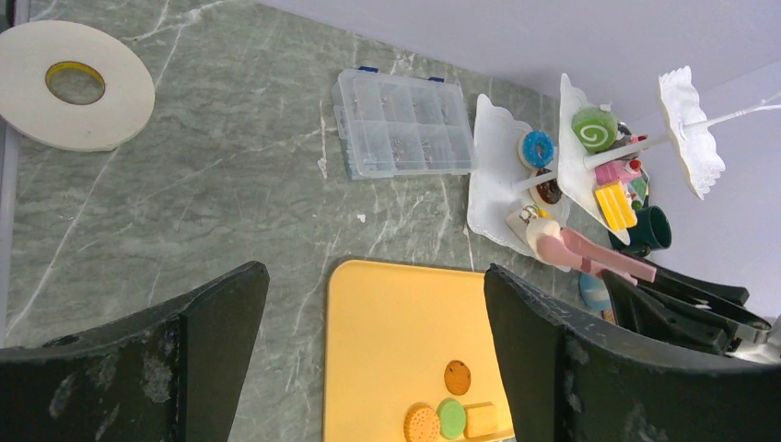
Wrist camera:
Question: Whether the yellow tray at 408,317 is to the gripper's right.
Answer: Yes.

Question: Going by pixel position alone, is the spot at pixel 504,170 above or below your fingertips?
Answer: Above.

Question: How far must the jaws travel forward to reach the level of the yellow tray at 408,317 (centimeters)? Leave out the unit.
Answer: 14.3

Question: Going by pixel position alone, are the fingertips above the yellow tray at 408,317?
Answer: Yes.

